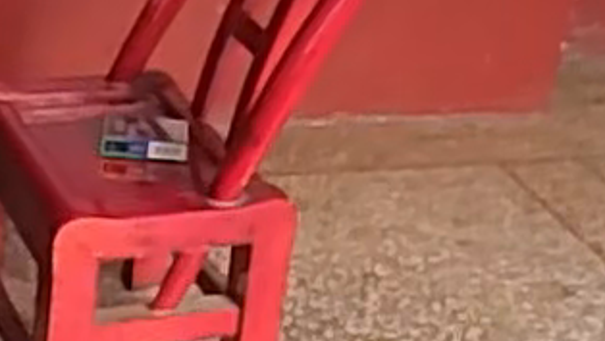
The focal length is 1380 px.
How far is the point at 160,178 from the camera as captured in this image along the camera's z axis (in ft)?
4.46

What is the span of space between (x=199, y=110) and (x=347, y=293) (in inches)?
13.15

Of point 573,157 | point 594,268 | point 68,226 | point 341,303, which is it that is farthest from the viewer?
point 573,157

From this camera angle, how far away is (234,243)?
1280 millimetres

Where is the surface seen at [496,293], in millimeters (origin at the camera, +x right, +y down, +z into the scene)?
(236, 150, 1692)

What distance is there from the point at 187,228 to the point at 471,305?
52.0 centimetres

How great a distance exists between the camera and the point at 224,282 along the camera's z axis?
1.32 metres

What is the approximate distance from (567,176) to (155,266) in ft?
2.28

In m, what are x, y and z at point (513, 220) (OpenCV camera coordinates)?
(0.285, 0.068, 1.875)

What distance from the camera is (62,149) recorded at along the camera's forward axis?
141.1 centimetres

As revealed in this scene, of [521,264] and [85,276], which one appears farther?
[521,264]

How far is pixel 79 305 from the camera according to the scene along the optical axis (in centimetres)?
126.4

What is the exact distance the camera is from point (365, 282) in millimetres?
1661

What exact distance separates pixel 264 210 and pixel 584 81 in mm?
1114

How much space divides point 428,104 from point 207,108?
2.171ft

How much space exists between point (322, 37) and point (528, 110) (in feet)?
3.08

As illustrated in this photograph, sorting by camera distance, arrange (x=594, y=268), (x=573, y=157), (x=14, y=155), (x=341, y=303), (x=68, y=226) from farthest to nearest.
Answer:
1. (x=573, y=157)
2. (x=594, y=268)
3. (x=341, y=303)
4. (x=14, y=155)
5. (x=68, y=226)

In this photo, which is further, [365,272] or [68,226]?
[365,272]

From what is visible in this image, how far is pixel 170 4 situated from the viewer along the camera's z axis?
145.9cm

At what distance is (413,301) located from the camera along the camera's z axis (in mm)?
1643

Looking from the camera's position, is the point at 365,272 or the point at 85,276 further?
the point at 365,272

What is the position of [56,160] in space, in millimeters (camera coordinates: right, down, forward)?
(-251, -10, 1397)

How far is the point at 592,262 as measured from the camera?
1.79 metres
